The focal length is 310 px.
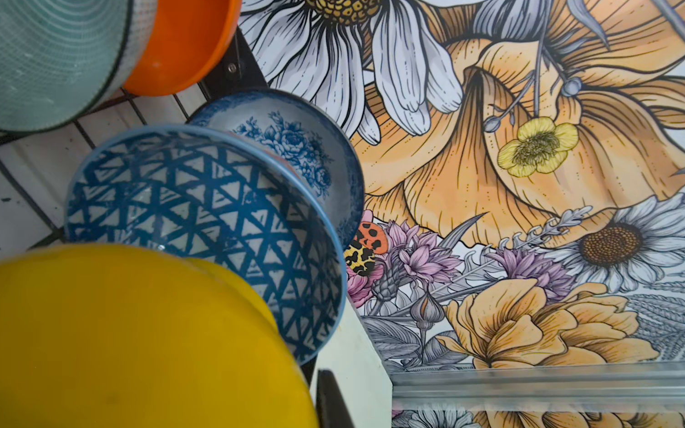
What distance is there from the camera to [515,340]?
477 millimetres

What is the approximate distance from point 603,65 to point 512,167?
100 millimetres

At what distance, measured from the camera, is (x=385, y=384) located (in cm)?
47.8

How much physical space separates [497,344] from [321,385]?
0.48 m

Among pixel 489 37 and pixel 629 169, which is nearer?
pixel 489 37

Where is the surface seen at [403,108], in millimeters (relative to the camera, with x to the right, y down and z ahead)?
(60, -102, 328)

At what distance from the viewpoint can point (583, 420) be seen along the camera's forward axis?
1.507ft

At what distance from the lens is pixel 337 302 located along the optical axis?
12.4 cm

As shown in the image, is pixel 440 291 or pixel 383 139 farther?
pixel 440 291

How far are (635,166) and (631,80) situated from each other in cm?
8.0

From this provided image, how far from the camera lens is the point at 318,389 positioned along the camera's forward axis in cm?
8.3

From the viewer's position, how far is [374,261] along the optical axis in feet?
1.45

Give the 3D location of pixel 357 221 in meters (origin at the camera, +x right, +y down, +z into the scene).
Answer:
(0.007, 0.005, 0.184)

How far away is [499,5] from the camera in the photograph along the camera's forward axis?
0.28m

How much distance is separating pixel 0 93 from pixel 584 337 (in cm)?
60.1

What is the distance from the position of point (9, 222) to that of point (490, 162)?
0.38 meters

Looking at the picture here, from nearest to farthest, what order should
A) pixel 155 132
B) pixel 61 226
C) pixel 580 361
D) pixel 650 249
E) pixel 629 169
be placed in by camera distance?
pixel 155 132 → pixel 61 226 → pixel 629 169 → pixel 650 249 → pixel 580 361

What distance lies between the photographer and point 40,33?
0.10 metres

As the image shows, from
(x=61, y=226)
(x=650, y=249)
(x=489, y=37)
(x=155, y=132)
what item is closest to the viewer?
(x=155, y=132)

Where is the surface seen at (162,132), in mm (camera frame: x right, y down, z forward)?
(-60, -25, 93)

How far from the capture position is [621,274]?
39.7 cm

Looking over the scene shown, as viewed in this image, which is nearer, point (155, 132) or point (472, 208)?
point (155, 132)

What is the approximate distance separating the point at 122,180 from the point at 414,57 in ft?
0.90
